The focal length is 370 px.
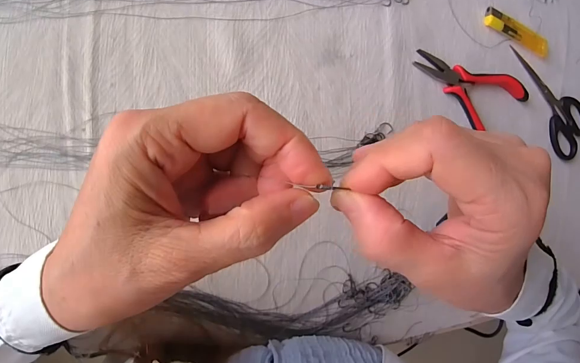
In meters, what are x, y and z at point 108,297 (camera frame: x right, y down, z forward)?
(-0.061, 0.041, 0.110)

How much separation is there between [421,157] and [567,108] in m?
0.32

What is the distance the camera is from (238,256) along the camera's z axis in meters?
0.12

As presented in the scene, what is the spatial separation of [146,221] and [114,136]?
0.098ft

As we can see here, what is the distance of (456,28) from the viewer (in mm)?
275

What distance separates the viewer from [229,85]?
25.4cm

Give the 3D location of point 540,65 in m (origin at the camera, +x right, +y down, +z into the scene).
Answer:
(0.257, -0.110, 0.295)

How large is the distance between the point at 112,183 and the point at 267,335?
222 mm

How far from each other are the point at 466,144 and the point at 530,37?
28.8 centimetres

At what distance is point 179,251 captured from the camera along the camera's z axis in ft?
0.37

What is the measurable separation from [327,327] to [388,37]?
240 mm

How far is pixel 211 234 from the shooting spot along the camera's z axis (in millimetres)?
115

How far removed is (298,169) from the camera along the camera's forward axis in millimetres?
125

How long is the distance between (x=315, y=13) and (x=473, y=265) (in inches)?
8.31

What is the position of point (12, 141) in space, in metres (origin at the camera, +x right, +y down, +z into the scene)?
(-0.223, -0.028, 0.233)

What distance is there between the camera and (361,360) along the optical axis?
239mm

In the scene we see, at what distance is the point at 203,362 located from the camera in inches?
9.01

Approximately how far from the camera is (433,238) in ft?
0.43
